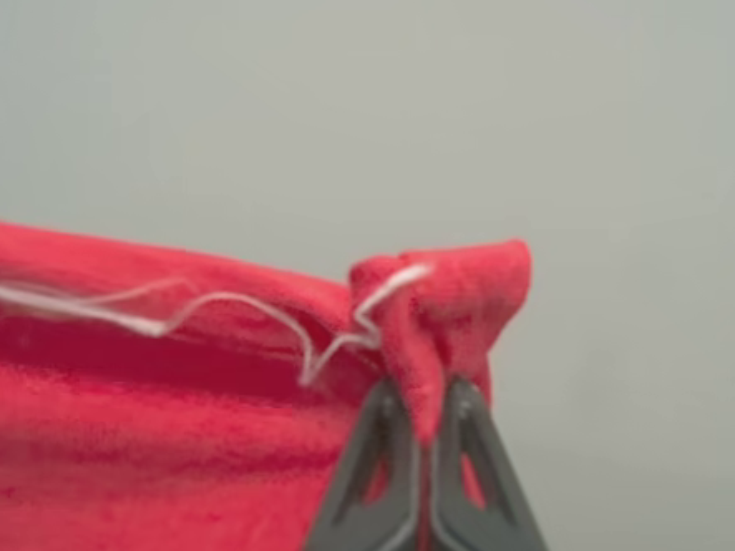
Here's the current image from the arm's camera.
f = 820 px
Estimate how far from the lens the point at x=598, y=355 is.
21 inches
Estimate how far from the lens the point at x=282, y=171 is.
22 inches
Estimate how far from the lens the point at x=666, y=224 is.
19 inches
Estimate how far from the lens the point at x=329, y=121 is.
21 inches
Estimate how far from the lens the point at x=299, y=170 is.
22 inches
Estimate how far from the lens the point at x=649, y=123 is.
18 inches
